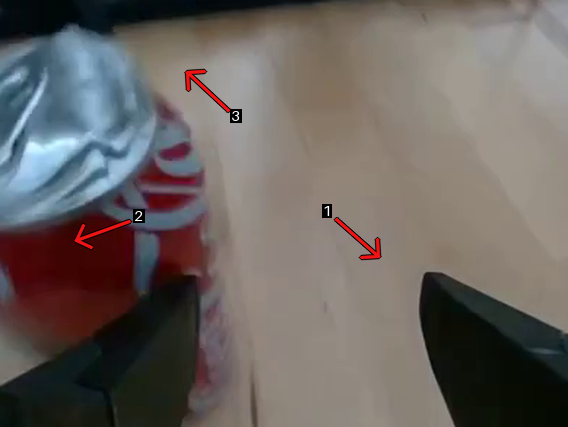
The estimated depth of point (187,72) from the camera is 12.8 inches.
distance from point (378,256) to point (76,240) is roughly 6.4 inches
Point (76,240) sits 3.6 inches from the camera.
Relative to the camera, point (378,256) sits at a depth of 9.0 inches.
